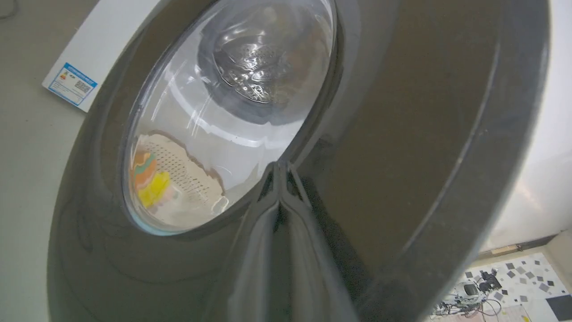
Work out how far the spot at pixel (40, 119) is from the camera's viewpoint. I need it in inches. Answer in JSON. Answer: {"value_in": 18.3}
